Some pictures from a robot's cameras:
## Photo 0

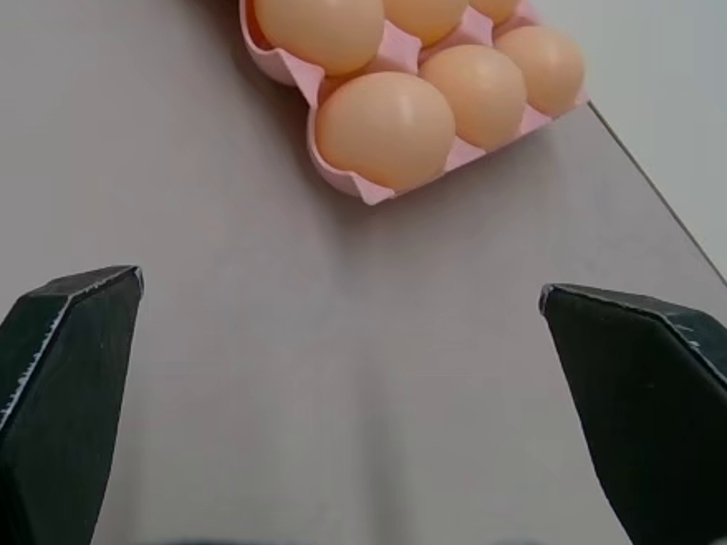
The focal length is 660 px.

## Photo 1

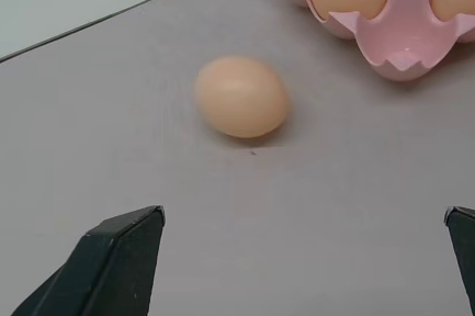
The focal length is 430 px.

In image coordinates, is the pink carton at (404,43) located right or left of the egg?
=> right
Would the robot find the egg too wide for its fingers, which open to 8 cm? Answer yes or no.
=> no
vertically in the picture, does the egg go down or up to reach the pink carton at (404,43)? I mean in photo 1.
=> up
